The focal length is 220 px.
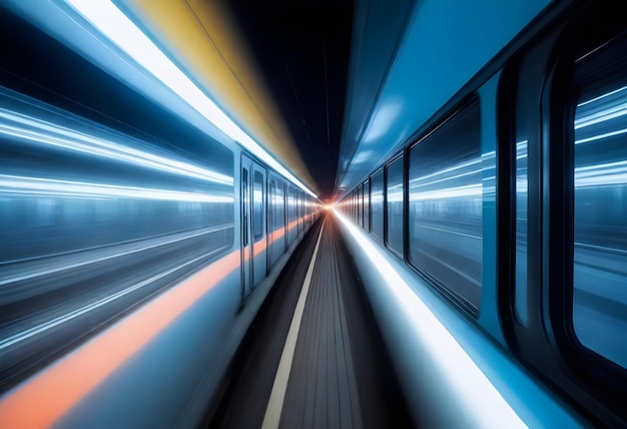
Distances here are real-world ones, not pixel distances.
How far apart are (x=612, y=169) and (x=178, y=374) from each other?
2.07m

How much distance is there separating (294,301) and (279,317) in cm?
50

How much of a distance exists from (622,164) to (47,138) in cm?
161

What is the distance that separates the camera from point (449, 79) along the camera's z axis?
1.18 metres

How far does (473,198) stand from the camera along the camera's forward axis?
1.20 m

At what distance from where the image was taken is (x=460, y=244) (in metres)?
1.38

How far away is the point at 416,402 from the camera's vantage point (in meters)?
1.35

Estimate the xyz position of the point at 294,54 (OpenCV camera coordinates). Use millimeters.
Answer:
(-135, -1160, 1603)

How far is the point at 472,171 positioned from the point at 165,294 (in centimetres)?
183

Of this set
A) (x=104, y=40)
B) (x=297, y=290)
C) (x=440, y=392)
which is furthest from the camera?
(x=297, y=290)

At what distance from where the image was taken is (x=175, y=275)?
53.1 inches

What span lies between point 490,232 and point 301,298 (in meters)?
2.82

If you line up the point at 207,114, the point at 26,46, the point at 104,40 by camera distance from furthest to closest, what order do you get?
the point at 207,114 > the point at 104,40 > the point at 26,46

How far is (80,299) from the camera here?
777mm

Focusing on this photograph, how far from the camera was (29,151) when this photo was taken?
2.09ft

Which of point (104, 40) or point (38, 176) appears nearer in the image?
point (38, 176)

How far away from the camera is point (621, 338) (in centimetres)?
56

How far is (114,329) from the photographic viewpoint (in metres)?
0.90

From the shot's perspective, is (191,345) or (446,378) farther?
(191,345)

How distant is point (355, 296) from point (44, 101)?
11.1 ft

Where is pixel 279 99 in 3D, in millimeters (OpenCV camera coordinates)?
(-347, -1186, 2281)

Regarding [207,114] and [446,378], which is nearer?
[446,378]

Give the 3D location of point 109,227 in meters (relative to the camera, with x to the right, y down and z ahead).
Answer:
(-0.83, 0.05, 0.89)
